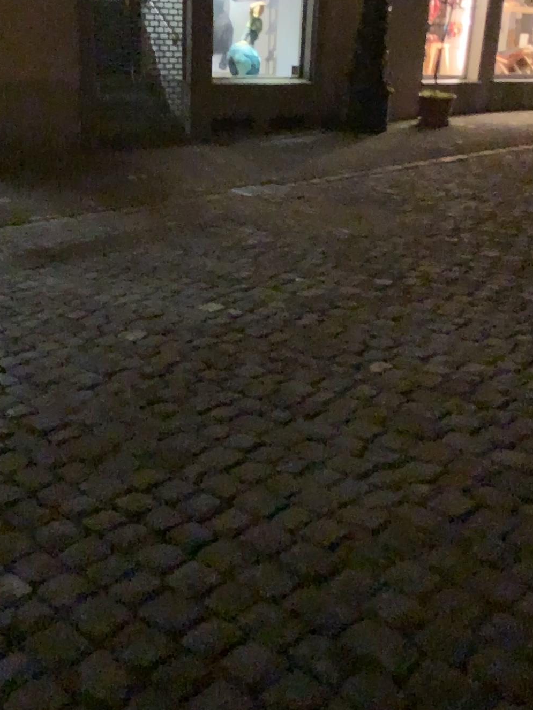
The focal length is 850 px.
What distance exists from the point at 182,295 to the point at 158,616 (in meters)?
2.81

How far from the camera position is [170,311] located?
445cm

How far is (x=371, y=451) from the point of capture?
9.37 ft

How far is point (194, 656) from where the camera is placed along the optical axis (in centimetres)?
195

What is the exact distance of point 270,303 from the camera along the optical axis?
4.52 metres

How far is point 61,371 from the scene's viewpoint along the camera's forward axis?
3698 mm

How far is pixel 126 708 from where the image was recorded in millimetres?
1805

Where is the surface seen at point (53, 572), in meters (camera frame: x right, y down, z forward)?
(-0.57, 0.58, 2.27)

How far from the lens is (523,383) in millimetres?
3358

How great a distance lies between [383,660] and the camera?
74.8 inches

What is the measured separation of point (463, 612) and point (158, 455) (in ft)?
4.01

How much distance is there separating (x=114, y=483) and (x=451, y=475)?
42.4 inches

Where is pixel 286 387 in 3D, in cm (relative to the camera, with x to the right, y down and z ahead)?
(8, 13, 341)

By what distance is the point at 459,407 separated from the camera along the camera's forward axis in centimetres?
317

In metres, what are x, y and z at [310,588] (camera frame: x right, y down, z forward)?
(0.11, 0.60, 2.17)
